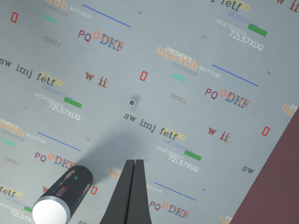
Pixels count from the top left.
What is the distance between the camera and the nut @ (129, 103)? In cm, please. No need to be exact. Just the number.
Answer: 38
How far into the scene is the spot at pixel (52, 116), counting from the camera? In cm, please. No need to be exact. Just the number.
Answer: 39
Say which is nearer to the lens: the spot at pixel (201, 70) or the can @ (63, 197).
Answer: can @ (63, 197)
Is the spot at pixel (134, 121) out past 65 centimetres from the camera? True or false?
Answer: False.
